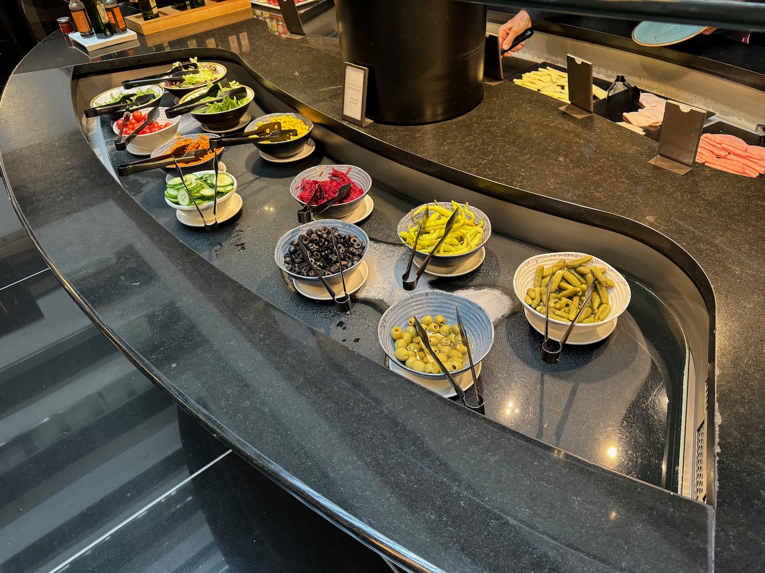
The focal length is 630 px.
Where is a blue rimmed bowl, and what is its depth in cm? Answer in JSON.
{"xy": [444, 308], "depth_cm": 124.4}
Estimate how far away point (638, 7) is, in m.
0.631
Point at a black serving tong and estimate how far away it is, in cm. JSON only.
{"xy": [471, 363], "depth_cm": 107.7}
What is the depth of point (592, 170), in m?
1.456
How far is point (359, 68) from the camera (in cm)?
163.1
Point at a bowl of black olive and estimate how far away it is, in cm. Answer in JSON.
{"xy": [321, 249], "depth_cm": 140.8}
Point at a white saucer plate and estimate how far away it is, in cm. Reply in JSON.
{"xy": [575, 333], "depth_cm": 123.3}
